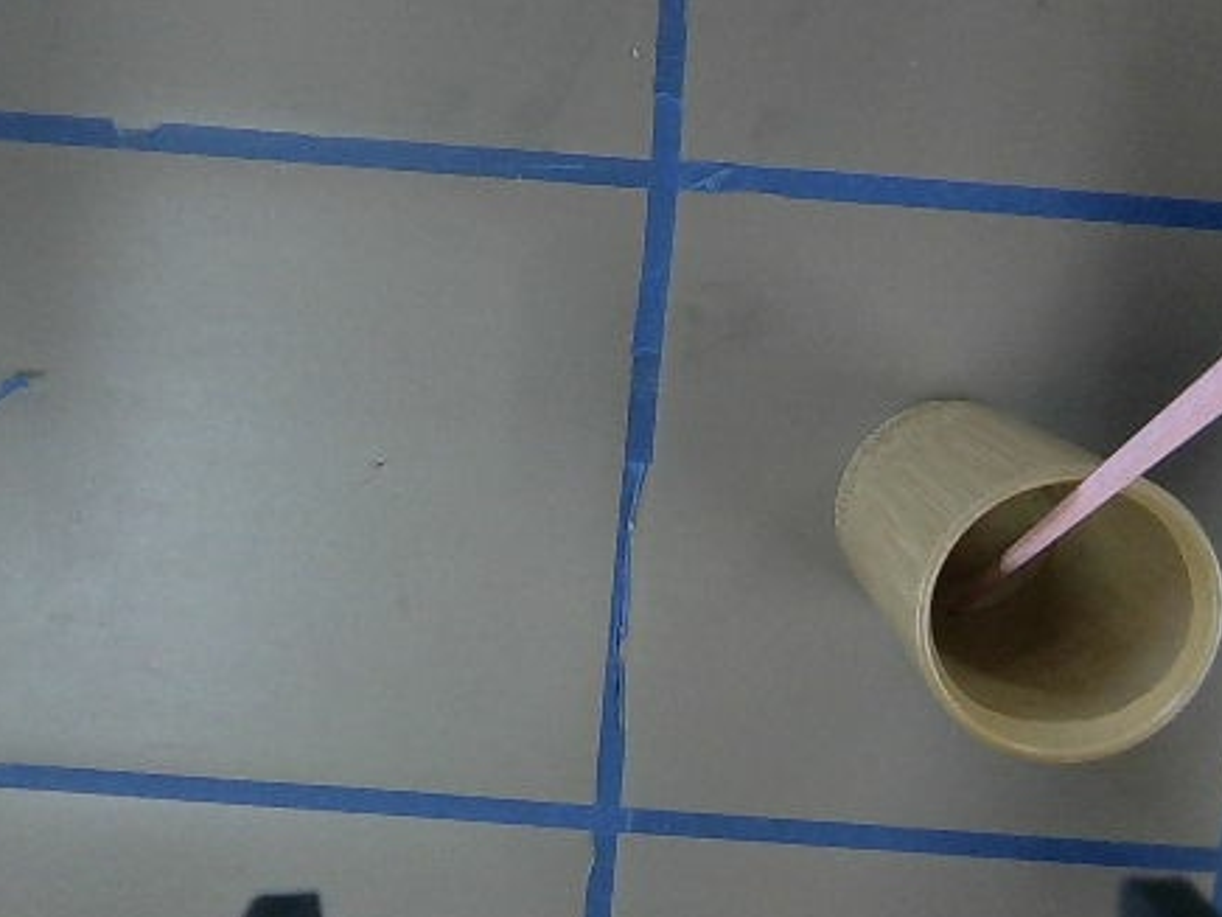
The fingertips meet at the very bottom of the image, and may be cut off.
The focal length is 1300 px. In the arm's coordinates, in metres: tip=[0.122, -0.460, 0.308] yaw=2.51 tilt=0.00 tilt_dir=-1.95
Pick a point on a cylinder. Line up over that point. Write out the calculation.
Cylinder: pixel (1046, 615)
Going straight down, the gripper lands at: (653, 510)
Offset right in the image ≈ 0.130 m
Offset up in the image ≈ -0.032 m
Image right, in the arm's axes = (cos(yaw), sin(yaw)) = (cos(2.51), sin(2.51)) = (-0.807, 0.590)
Image up, in the arm's axes = (-sin(yaw), cos(yaw)) = (-0.590, -0.807)
Move = offset right · image right + offset up · image up = 0.130 · (-0.807, 0.590) + (-0.032) · (-0.590, -0.807) = (-0.086, 0.103) m
Target = tip + move = (0.122, -0.460) + (-0.086, 0.103) = (0.036, -0.357) m
Distance to move = √((-0.086)² + 0.103²) = 0.134 m
Already lined up (within 0.02 m)? 0.134 ≥ 0.02, so no
